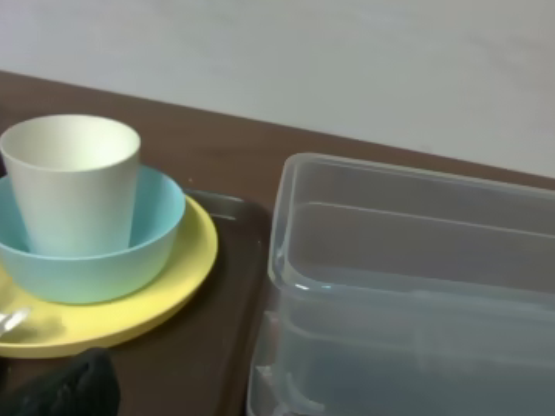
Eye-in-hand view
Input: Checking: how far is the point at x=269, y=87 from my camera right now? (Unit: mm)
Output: Depth: 595 mm.
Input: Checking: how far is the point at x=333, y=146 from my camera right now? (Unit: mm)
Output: Depth: 582 mm.
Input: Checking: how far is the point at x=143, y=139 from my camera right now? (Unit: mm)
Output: Depth: 537 mm.
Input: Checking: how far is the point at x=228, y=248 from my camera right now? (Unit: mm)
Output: Depth: 394 mm.
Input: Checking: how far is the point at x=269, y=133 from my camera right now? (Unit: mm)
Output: Depth: 588 mm.
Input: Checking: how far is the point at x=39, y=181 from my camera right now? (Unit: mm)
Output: Depth: 306 mm.
